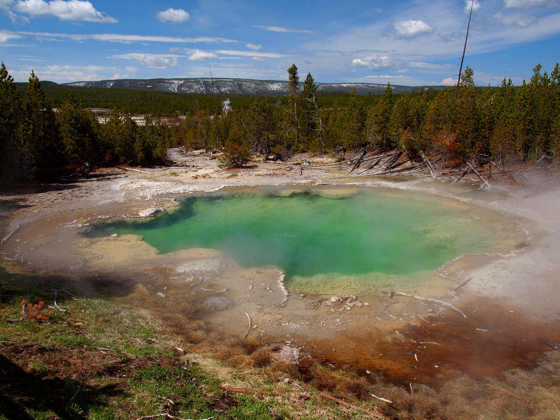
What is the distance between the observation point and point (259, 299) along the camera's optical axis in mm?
8258

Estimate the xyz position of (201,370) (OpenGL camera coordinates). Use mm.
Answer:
(-1377, -2815, -5148)

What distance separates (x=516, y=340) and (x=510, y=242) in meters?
6.01

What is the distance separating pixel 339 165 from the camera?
94.7 feet

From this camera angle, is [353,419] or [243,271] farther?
[243,271]

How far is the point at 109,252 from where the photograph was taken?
35.4ft

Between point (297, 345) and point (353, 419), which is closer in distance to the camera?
point (353, 419)

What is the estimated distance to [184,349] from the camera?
5855 millimetres

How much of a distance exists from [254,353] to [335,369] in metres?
1.67

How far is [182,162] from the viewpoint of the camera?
3528 centimetres

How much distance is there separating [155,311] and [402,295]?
6707 mm

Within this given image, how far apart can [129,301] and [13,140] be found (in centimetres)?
1802

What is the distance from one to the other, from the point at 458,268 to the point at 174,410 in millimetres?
9304

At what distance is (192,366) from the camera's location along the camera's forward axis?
5246 mm

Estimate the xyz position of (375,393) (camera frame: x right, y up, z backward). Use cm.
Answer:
(168, -322, -516)

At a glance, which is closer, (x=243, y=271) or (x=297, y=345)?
(x=297, y=345)

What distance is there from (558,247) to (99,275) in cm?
1549

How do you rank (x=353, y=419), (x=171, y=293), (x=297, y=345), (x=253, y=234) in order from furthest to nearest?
1. (x=253, y=234)
2. (x=171, y=293)
3. (x=297, y=345)
4. (x=353, y=419)

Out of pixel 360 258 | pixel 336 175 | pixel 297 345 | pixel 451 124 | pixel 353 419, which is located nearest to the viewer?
pixel 353 419

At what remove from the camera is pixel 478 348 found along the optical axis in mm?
6324

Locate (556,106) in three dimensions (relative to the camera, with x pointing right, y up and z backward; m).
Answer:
(16.47, 6.17, -17.48)

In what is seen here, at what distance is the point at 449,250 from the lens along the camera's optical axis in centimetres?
1107

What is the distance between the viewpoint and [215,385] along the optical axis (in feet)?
15.6
